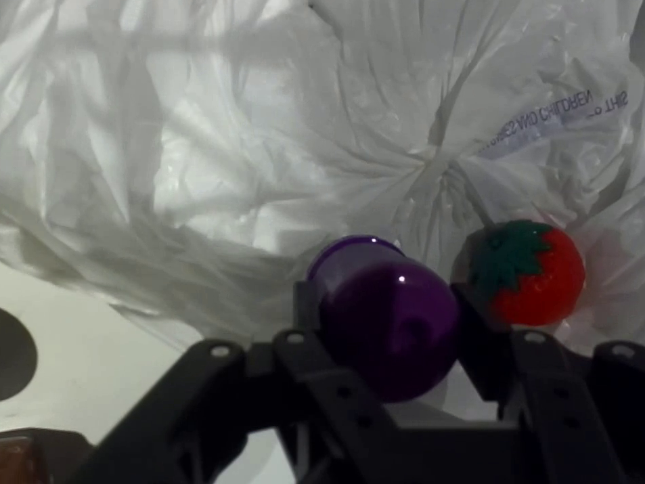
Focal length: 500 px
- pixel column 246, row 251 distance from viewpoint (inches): 8.2
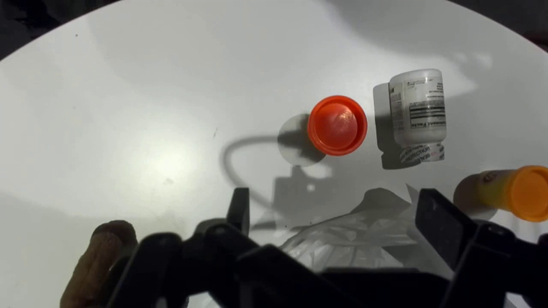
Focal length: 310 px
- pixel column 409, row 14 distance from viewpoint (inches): 12.8
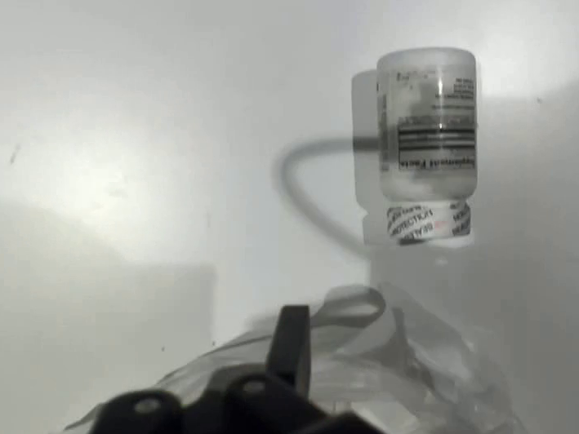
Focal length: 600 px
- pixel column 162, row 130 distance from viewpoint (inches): 12.1
